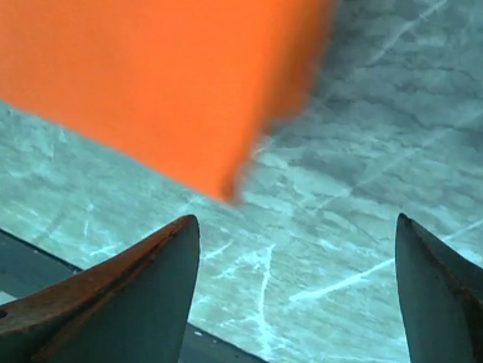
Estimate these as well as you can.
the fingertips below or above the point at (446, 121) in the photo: below
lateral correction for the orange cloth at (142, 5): left
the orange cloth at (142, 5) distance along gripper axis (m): 0.055
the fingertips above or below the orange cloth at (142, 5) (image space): below
